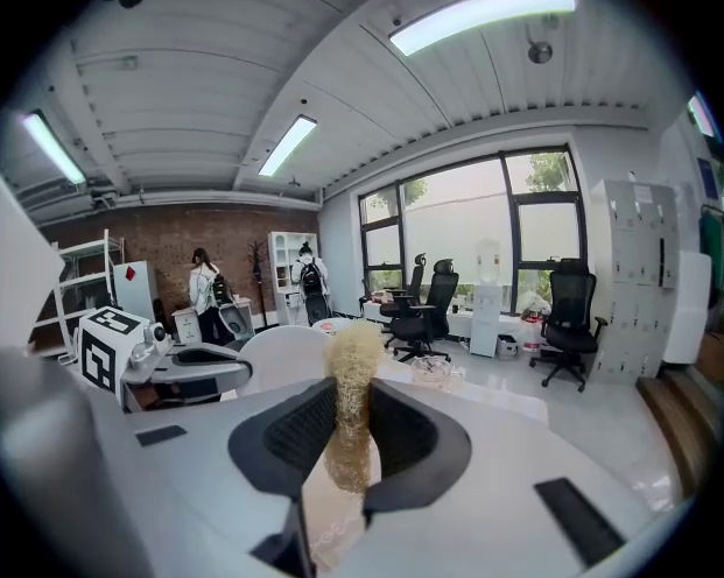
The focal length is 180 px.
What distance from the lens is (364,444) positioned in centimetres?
9.3

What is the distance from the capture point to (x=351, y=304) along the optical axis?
141.01 inches

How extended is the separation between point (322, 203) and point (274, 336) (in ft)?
13.295

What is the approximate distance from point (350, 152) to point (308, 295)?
2.282 meters

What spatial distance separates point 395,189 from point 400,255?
1.177 meters

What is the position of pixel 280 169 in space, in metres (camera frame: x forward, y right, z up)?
(2.524, -1.374, 2.063)

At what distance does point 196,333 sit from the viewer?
1.989m

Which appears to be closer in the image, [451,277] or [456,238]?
[451,277]

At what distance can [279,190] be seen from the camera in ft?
10.612

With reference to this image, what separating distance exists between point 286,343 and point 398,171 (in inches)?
120.98

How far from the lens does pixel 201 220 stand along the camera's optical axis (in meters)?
2.291

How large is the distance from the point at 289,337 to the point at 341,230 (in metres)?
3.609

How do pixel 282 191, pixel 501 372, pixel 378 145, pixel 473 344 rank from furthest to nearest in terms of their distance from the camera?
pixel 282 191 > pixel 378 145 > pixel 473 344 > pixel 501 372

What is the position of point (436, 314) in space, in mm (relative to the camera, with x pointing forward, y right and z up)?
(1599, 709, -235)

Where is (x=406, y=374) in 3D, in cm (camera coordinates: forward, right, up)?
(47.2, 13.0, -24.7)

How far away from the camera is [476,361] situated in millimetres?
1646

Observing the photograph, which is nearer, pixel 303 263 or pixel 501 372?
pixel 501 372

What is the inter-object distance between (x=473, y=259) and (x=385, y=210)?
1.760m

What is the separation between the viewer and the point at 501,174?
1.691 metres

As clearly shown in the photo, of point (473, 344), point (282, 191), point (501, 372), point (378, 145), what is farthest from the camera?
point (282, 191)

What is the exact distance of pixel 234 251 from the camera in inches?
109.35

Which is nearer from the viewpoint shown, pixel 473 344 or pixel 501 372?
pixel 501 372

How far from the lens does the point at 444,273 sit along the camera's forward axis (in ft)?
5.656
